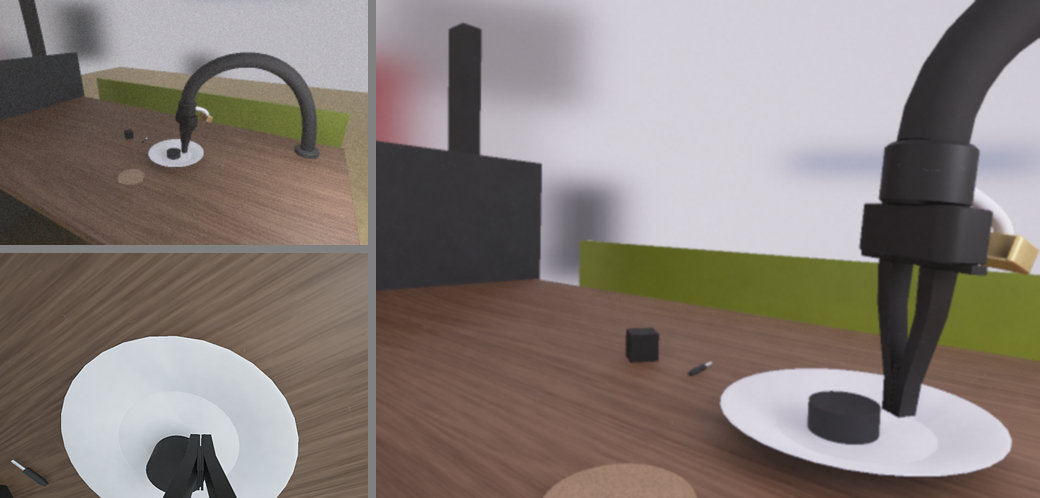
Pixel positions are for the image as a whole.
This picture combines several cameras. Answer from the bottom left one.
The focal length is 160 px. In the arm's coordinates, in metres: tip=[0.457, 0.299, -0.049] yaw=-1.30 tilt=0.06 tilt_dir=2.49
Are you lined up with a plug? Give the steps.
Plug: at (31, 474)
Going straight down, the gripper lands at: (201, 430)
Error right in the image: about -0.211 m
Error up in the image: about -0.074 m
Image right, in the arm's axes = (cos(yaw), sin(yaw)) = (cos(-1.30), sin(-1.30)) = (0.267, -0.964)
Image up, in the arm's axes = (-sin(yaw), cos(yaw)) = (0.964, 0.267)
Move = error right * image right + error up * image up = -0.211 * (0.267, -0.964) + (-0.074) * (0.964, 0.267) = (-0.128, 0.184) m
Goal = tip + move = (0.457, 0.299) + (-0.128, 0.184) = (0.329, 0.483) m
Distance to move = sqrt((-0.128)^2 + 0.184^2) = 0.224 m
Lined up (within 0.02 m)? 0.224 >= 0.02, so no
